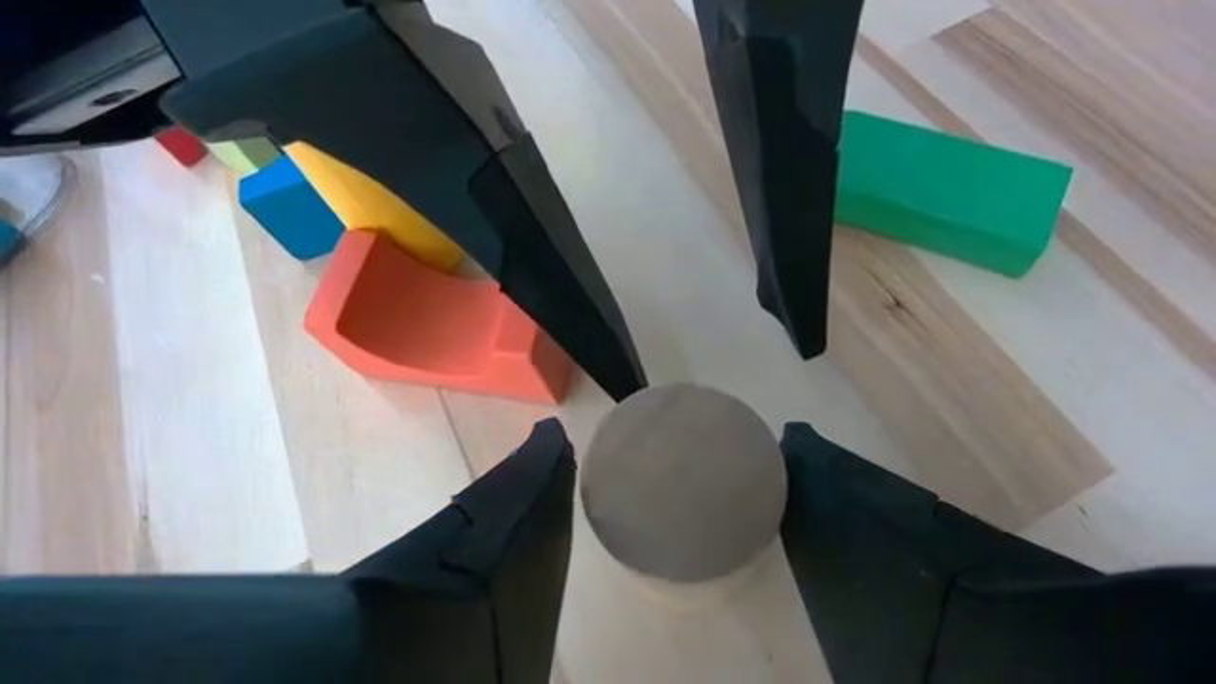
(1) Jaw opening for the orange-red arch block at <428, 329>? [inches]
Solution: 1.2 inches
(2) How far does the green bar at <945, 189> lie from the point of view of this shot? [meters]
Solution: 0.158 meters
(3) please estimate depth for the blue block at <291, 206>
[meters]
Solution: 0.176 meters
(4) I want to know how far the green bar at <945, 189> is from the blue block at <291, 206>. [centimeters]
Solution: 17.9 centimeters
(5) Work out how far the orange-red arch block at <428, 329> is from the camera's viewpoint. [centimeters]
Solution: 16.0 centimeters
